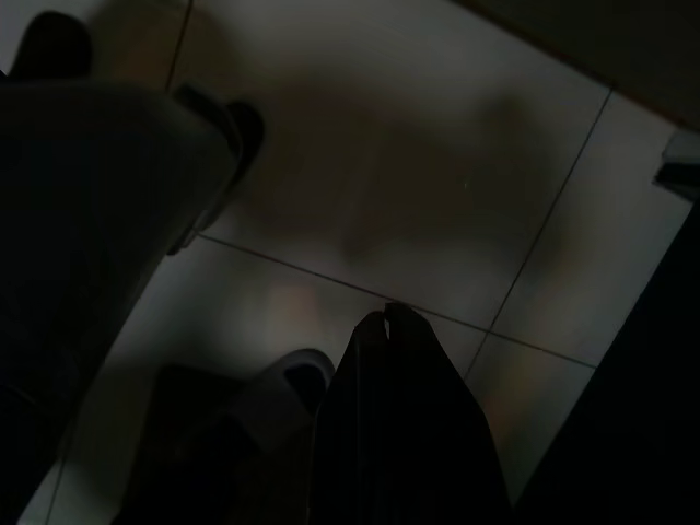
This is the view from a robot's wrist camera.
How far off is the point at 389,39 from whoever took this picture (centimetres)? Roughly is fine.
53 centimetres
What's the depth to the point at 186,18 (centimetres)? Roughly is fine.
49 centimetres
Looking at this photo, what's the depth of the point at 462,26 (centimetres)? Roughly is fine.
53 centimetres
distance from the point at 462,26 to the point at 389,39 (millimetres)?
90 millimetres
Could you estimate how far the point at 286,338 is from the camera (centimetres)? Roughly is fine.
62 centimetres
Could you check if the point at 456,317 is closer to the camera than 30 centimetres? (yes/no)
no
